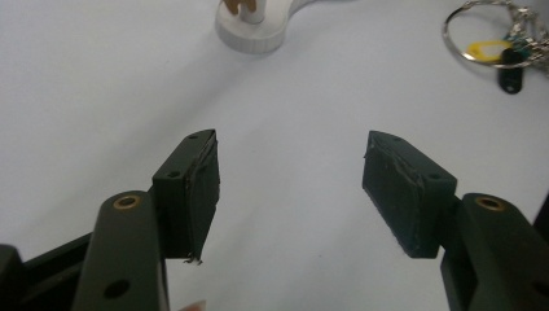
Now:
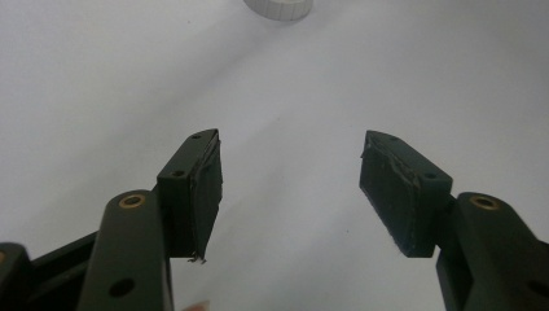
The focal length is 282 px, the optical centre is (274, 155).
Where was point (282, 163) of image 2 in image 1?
[258, 193]
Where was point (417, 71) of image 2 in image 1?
[387, 94]
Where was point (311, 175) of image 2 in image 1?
[286, 203]
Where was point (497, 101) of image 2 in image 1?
[466, 118]
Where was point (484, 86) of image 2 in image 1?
[453, 103]
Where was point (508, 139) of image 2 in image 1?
[475, 154]
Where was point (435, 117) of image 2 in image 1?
[405, 137]
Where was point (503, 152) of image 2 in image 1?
[470, 167]
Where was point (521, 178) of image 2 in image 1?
[488, 192]
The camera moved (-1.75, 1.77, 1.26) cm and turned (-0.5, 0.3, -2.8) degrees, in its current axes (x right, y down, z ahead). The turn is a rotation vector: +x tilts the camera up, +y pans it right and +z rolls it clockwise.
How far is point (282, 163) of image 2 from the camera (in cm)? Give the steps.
Same point in image 1: (258, 193)
Lens distortion: small
Without the rotation = (258, 193) rotated by (0.5, -0.3, 2.8) degrees = (255, 190)
Disparity in x = 255 - 282 = -27 px
Pixels from centre = 255 - 274 = -19 px
Depth = (focal length * move right - pixels from centre * move ahead) / disparity = (282 * (-1.75) - (-19) * 1.26) / (-27) = (-493.5 - (-23.94)) / (-27) = -469.56 / (-27) = 17.4 cm
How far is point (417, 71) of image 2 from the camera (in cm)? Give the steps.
Same point in image 1: (387, 94)
Lens distortion: small
Without the rotation = (387, 94) rotated by (0.5, -0.3, 2.8) degrees = (388, 97)
Disparity in x = 388 - 417 = -29 px
Pixels from centre = 388 - 274 = 114 px
Depth = (focal length * move right - pixels from centre * move ahead) / disparity = (282 * (-1.75) - 114 * 1.26) / (-29) = (-493.5 - 143.64) / (-29) = -637.14 / (-29) = 22.0 cm
